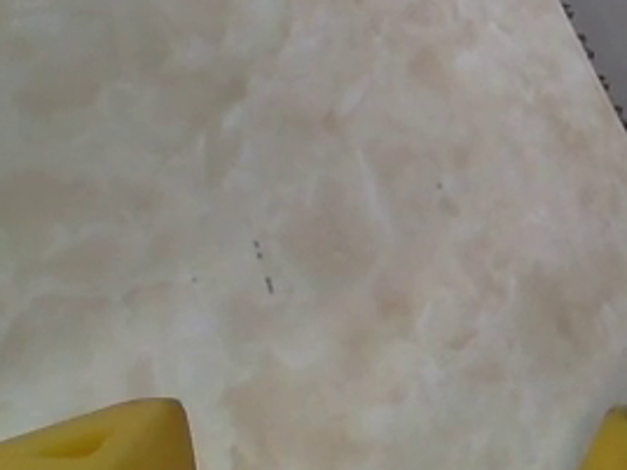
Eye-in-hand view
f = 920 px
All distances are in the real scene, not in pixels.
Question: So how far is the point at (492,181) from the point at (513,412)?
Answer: 116 mm or so.

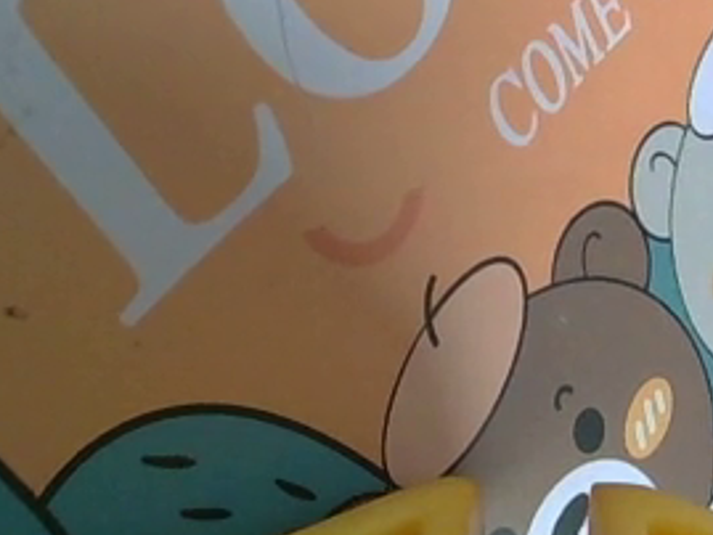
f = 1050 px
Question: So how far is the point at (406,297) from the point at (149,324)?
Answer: 23 mm or so.

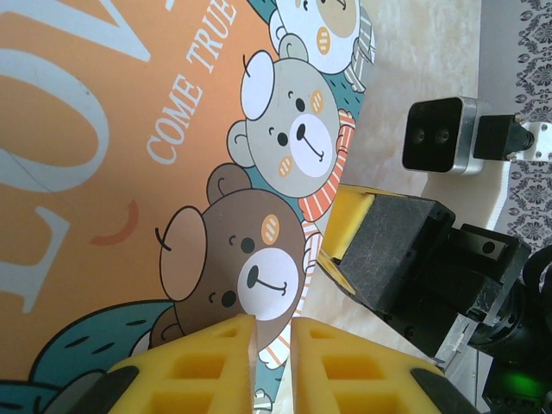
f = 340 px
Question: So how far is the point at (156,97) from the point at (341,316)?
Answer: 244 mm or so.

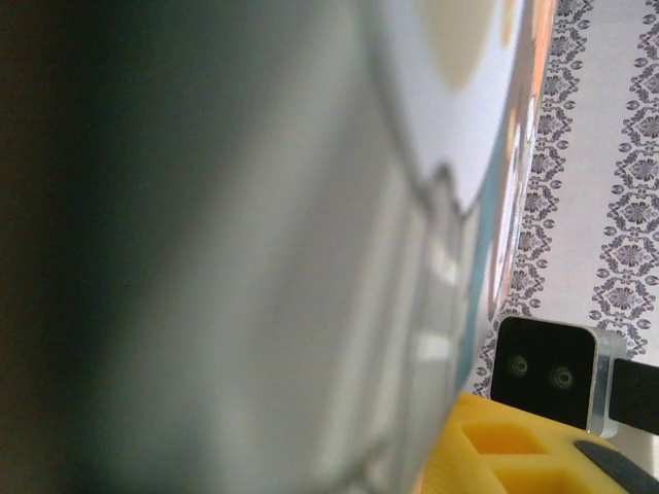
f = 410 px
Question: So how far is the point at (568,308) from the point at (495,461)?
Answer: 618 mm or so.

